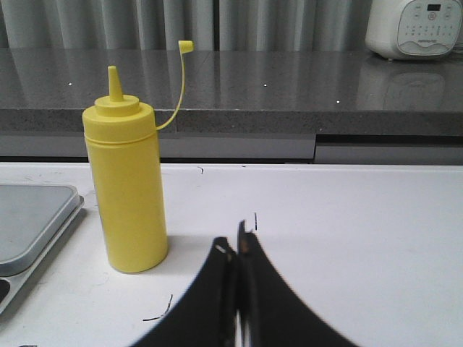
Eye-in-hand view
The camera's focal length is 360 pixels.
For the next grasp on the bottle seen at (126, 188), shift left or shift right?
Left, judging by the image.

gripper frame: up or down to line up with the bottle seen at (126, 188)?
It's down.

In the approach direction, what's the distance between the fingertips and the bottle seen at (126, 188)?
19.5 cm.

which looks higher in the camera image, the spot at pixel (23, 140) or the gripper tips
The spot at pixel (23, 140) is higher in the camera image.

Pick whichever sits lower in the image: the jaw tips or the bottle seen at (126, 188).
In the image, the jaw tips appear lower than the bottle seen at (126, 188).

